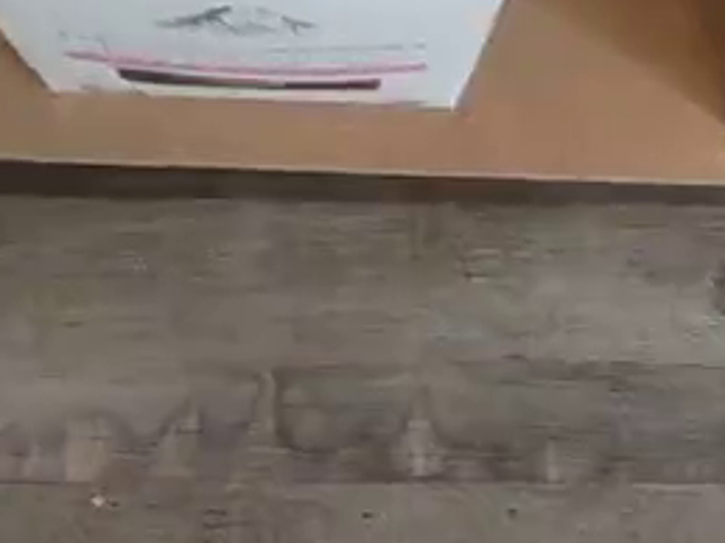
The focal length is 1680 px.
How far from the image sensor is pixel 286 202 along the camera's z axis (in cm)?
56.6

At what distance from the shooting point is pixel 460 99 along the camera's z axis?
0.500 metres

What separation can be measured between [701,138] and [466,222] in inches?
3.81

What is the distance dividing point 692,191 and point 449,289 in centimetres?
8.8

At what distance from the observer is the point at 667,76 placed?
502 millimetres

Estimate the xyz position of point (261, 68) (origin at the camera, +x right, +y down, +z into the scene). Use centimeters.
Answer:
(-2.6, -5.2, 43.7)

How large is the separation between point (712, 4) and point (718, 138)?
4.0cm

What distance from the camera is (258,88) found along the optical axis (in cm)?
46.7

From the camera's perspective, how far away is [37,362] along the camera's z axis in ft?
1.830

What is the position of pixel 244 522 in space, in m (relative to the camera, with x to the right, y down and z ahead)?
(-0.039, 0.082, 0.553)

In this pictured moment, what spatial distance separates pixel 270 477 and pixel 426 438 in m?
0.054

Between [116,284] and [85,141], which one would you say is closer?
[85,141]

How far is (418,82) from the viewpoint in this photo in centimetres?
46.0

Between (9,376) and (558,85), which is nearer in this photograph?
(558,85)

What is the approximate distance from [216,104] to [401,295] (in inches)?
4.17

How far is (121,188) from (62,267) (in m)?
0.032

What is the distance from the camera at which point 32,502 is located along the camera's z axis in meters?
0.552

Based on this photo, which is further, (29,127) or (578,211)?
(578,211)

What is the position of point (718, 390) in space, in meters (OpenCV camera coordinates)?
(0.120, 0.040, 0.564)

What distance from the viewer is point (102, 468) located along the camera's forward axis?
0.554 meters

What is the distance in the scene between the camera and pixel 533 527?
0.556m
